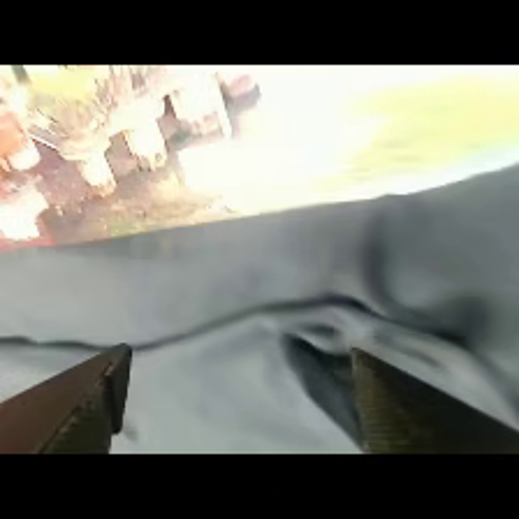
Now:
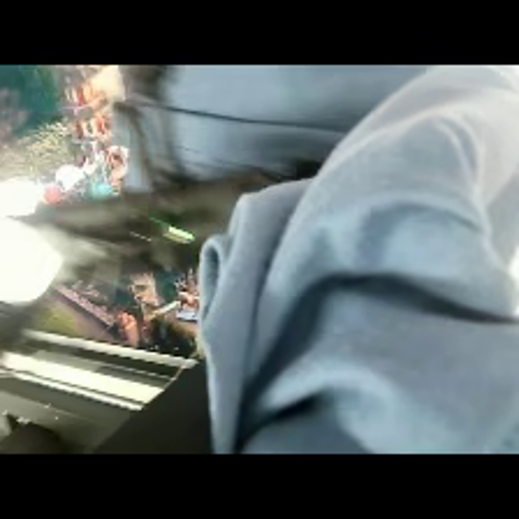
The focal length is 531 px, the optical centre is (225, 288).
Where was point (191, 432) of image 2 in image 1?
on the gripper
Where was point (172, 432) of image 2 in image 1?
on the gripper
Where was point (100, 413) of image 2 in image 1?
out of view
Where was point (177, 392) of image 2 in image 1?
on the gripper
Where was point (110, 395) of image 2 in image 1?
out of view
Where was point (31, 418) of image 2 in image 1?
out of view
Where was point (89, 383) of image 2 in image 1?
out of view
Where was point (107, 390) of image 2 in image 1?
out of view
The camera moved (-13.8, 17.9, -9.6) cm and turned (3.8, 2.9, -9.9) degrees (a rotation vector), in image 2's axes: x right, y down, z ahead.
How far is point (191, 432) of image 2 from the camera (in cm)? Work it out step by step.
Match in image 1: it moves with the camera, so can't triangulate
Estimated depth ≈ 10.6 cm
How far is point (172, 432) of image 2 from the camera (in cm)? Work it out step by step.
Match in image 1: it moves with the camera, so can't triangulate
Estimated depth ≈ 10.5 cm
